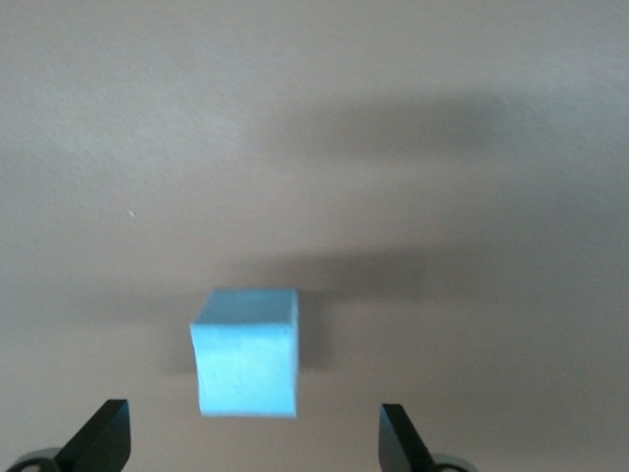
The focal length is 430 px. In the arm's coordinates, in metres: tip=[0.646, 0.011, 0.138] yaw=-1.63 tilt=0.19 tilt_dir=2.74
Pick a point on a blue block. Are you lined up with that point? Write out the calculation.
Blue block: pixel (247, 356)
Spot straight below the gripper: (272, 340)
Offset right in the image ≈ -0.015 m
Offset up in the image ≈ -0.011 m
Image right, in the arm's axes = (cos(yaw), sin(yaw)) = (cos(-1.63), sin(-1.63)) = (-0.059, -0.998)
Image up, in the arm's axes = (-sin(yaw), cos(yaw)) = (0.998, -0.059)
Move = offset right * image right + offset up * image up = -0.015 * (-0.059, -0.998) + (-0.011) * (0.998, -0.059) = (-0.010, 0.016) m
Target = tip + move = (0.646, 0.011) + (-0.010, 0.016) = (0.636, 0.027) m
Length of the move = sqrt((-0.010)^2 + 0.016^2) = 0.019 m
Lined up (within 0.02 m)? 0.019 < 0.02, so yes
